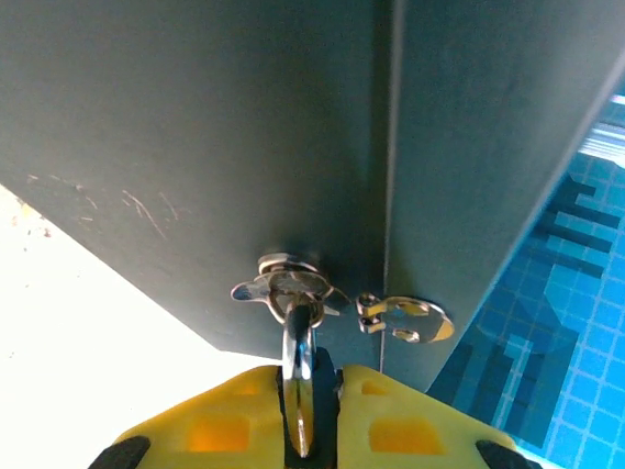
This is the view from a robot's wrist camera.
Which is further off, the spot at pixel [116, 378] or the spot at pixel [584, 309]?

It's the spot at pixel [584, 309].

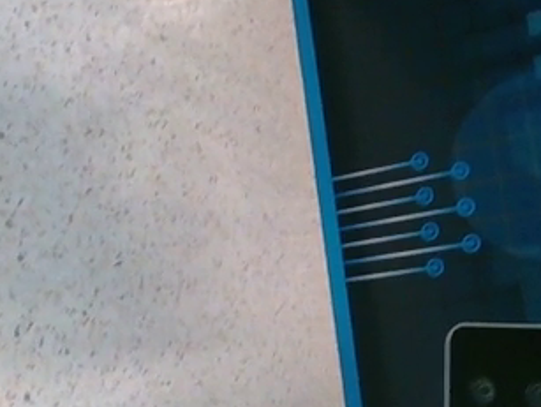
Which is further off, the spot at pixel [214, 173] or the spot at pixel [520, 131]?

It's the spot at pixel [520, 131].

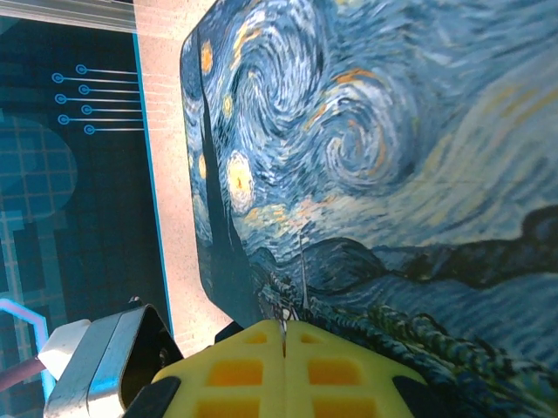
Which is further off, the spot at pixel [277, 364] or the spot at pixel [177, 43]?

It's the spot at pixel [177, 43].

